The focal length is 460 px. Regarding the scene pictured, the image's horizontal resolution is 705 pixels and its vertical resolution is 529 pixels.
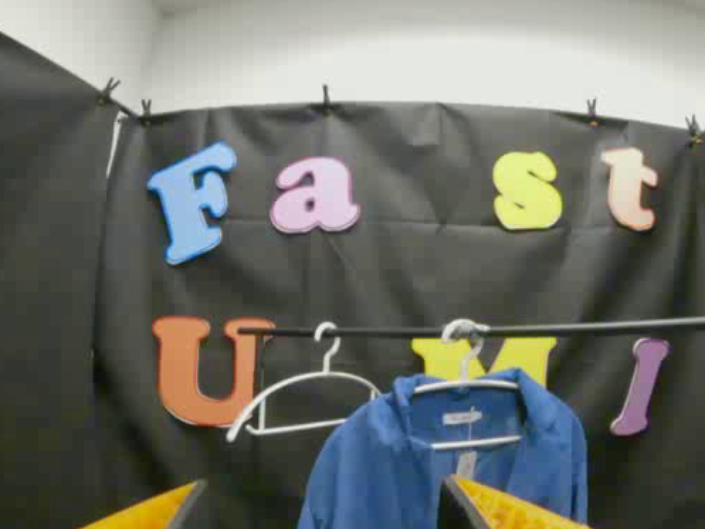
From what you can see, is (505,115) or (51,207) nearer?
(51,207)

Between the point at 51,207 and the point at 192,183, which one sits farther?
the point at 192,183

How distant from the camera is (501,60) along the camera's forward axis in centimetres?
153.3

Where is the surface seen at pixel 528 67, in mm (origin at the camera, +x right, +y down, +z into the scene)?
(682, -871, 1510)

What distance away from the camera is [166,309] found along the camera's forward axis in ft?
3.286

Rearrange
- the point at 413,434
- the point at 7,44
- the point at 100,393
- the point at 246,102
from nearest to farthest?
the point at 413,434
the point at 7,44
the point at 100,393
the point at 246,102

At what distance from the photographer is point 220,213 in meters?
1.052

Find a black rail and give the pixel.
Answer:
(562, 328)

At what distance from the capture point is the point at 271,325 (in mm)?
981

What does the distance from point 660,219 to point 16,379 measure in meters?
1.494

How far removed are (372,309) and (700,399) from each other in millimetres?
845

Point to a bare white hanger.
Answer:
(305, 402)

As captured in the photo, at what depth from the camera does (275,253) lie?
103.1cm

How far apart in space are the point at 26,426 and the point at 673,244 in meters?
1.508

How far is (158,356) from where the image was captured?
0.971 m

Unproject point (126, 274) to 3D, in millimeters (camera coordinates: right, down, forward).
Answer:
(-542, 21, 997)

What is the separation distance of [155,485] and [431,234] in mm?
949

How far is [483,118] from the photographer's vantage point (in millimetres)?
1088

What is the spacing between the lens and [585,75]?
1.464 metres
